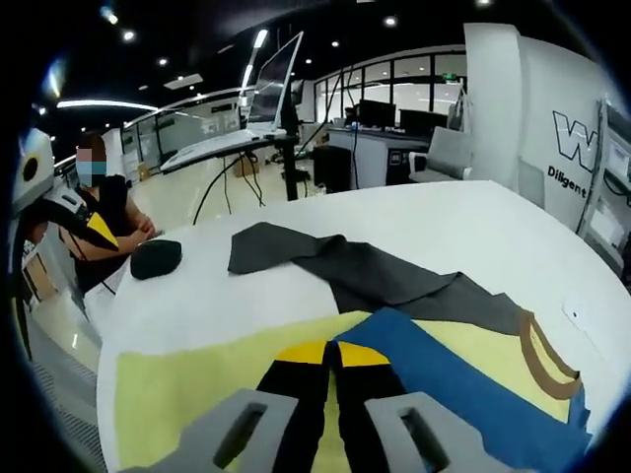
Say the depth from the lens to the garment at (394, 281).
Approximately 193 mm.

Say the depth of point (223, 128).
Approximately 4605 mm.

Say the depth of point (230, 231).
Approximately 305 mm.

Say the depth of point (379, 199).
Approximately 402 mm.

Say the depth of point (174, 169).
Approximately 293 mm.

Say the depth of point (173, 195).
Approximately 2859 mm.

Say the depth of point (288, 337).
Approximately 158 mm.

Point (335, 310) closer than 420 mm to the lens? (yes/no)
Yes.

